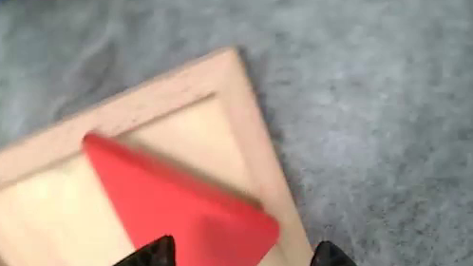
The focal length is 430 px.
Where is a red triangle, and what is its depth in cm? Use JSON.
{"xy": [180, 232], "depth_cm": 15.5}
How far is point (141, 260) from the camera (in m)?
0.115
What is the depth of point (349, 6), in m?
0.131
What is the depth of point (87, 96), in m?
0.146
